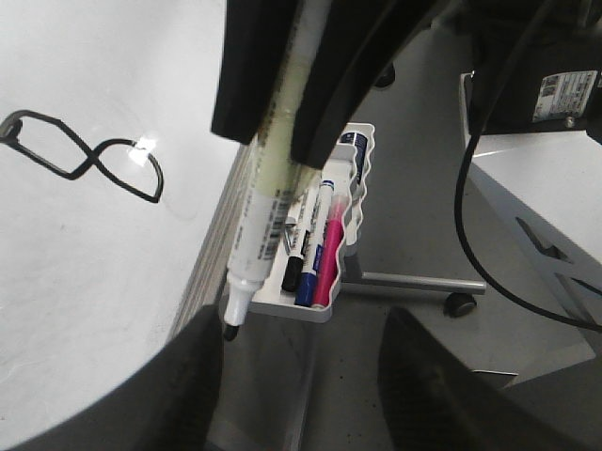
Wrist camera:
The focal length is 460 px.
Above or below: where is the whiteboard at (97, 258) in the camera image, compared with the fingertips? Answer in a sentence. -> The whiteboard at (97, 258) appears above the fingertips in the camera image.
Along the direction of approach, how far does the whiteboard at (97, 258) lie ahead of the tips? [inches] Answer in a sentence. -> The forward distance from the fingertips along the approach axis to the whiteboard at (97, 258) is 4.5 inches.
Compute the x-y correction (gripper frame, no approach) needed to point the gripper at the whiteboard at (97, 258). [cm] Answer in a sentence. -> To line the gripper up with the whiteboard at (97, 258) in its own frame, it should move 10.0 centimeters to the left and 3.4 centimeters down.
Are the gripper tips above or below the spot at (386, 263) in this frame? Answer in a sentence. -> The gripper tips appear below the spot at (386, 263) in the frame.
